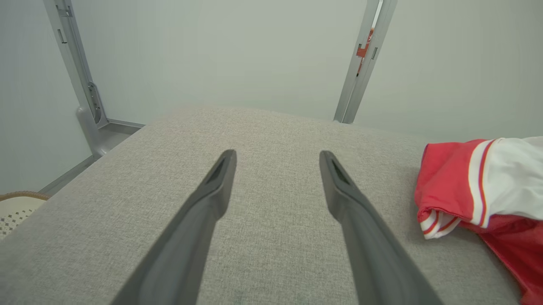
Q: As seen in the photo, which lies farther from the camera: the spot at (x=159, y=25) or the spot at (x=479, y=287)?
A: Probably the spot at (x=159, y=25).
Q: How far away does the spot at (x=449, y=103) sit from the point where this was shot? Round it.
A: Approximately 68cm.
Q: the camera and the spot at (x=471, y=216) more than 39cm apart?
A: nope
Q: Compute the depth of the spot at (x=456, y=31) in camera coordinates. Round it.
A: 57cm from the camera.
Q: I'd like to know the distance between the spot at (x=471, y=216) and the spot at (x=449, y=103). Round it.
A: Roughly 68cm in a straight line.
